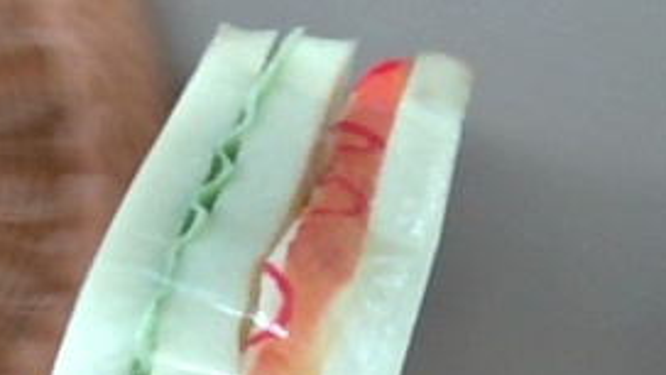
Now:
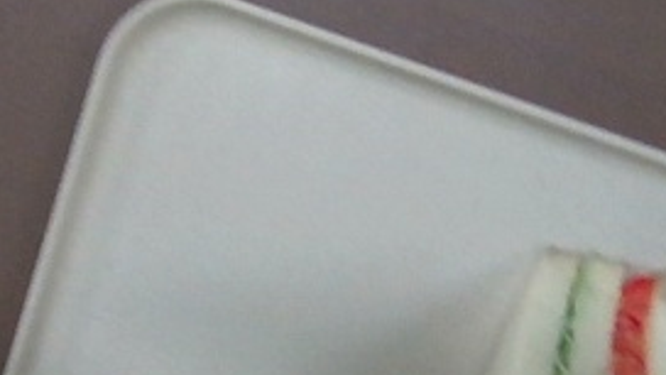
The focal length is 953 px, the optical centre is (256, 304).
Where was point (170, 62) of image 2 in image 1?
out of view
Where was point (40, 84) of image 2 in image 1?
out of view
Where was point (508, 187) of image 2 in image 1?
out of view
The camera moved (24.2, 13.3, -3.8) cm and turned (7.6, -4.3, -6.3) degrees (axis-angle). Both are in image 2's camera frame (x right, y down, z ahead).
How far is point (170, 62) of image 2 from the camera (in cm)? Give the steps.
Same point in image 1: out of view, so can't triangulate
Depth ≈ 32.7 cm
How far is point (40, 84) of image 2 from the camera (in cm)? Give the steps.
Same point in image 1: out of view, so can't triangulate
Depth ≈ 33.8 cm
